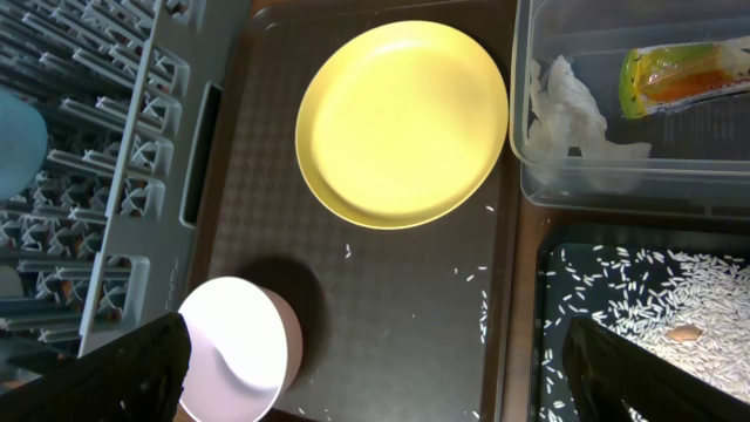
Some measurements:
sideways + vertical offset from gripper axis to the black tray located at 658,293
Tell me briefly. You'd move 191 mm right and 85 mm down.
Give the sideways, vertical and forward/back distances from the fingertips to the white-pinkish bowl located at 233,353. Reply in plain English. 130 mm left, 197 mm down and 192 mm forward in the hand's frame.
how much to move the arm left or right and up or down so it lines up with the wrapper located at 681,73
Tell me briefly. About 207 mm right and 49 mm up.
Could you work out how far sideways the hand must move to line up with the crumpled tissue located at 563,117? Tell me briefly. 137 mm right or so.
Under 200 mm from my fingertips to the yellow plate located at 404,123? Nope.
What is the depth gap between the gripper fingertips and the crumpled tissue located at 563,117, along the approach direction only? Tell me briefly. That'd be 206 mm.
